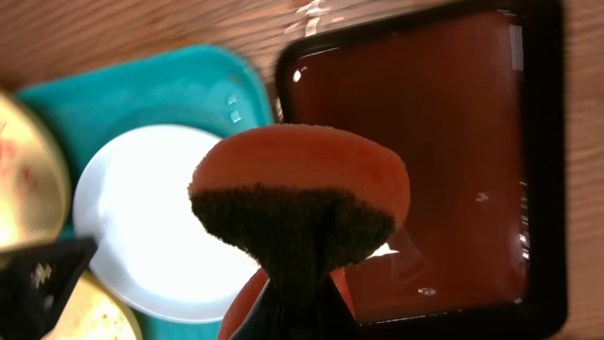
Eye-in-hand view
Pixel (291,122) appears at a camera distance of 25.3 cm.
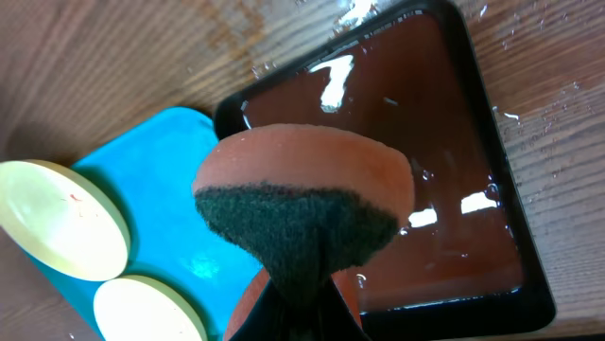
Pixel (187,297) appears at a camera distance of 41.2 cm.
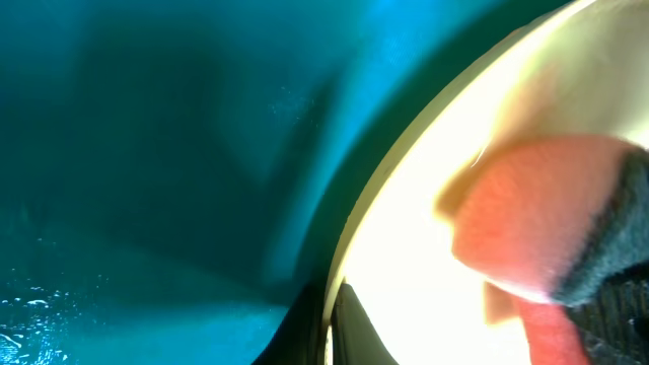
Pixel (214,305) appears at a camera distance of 8.9 cm.
